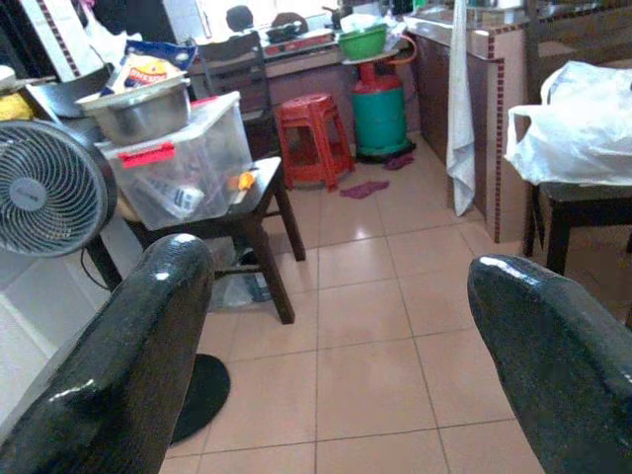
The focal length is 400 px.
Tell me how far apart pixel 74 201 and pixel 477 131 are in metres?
1.205

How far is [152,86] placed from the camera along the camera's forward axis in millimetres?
931

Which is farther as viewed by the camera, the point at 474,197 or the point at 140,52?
the point at 474,197

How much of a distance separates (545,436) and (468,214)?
1645mm

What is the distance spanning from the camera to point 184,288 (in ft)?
0.259

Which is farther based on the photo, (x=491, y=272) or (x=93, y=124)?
(x=93, y=124)

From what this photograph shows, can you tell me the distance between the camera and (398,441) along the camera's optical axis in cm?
90.3

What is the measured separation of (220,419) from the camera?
3.389 ft

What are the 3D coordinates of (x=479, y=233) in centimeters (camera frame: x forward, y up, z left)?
(149.8, 0.5, -59.8)

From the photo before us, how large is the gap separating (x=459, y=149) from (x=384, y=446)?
1.006 metres

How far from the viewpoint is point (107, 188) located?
29.40 inches

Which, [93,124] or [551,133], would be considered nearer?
[551,133]

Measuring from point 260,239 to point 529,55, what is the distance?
86.4 cm

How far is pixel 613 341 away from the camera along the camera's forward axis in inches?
2.45

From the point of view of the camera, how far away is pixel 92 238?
0.760 m

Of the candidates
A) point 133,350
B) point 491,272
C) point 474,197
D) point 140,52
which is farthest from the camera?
point 474,197

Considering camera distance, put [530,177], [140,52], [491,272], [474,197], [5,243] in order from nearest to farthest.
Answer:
1. [491,272]
2. [5,243]
3. [530,177]
4. [140,52]
5. [474,197]

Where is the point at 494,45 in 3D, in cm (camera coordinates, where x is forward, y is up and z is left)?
(108.0, 51.0, -47.2)

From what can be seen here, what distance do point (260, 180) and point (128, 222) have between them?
1.279 ft

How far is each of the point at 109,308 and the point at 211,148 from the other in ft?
3.397

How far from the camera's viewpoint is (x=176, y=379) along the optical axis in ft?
0.251

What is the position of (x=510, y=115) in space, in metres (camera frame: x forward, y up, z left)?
(0.901, 0.270, -0.429)

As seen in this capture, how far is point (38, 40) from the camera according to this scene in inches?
42.83
